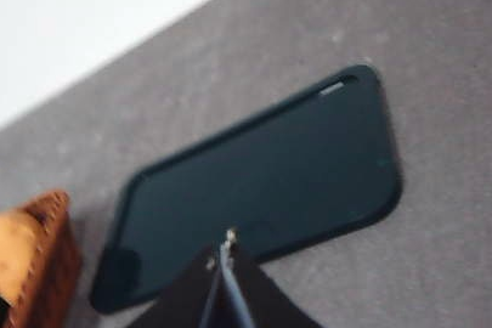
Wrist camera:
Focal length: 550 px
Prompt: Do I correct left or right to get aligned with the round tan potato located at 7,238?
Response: left

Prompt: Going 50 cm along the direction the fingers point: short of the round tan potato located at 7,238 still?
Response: nope

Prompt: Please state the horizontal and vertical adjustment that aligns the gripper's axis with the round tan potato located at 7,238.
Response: 18.5 cm to the left and 17.1 cm down

